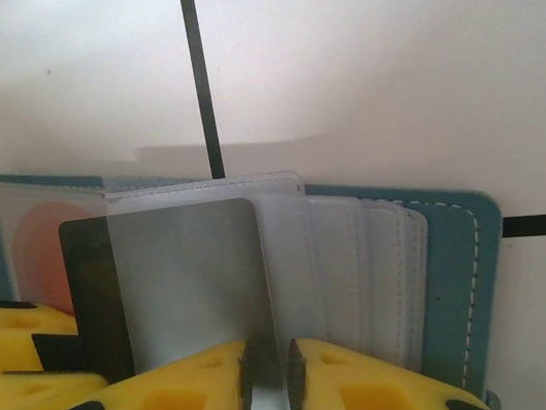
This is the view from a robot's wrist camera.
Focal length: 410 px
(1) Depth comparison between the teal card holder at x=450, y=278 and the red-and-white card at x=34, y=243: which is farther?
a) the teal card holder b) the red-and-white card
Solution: b) the red-and-white card
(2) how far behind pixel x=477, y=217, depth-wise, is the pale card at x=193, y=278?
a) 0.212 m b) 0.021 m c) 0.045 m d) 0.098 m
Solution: b) 0.021 m
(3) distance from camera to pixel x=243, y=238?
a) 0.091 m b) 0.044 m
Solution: a) 0.091 m
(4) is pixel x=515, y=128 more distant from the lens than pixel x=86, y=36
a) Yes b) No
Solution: b) No
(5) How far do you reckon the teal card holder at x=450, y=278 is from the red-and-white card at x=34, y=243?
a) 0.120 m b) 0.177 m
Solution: a) 0.120 m
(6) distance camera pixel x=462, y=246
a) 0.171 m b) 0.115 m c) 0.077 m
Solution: c) 0.077 m
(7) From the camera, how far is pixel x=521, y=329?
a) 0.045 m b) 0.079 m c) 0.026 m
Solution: b) 0.079 m
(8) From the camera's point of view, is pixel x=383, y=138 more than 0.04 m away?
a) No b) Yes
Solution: b) Yes
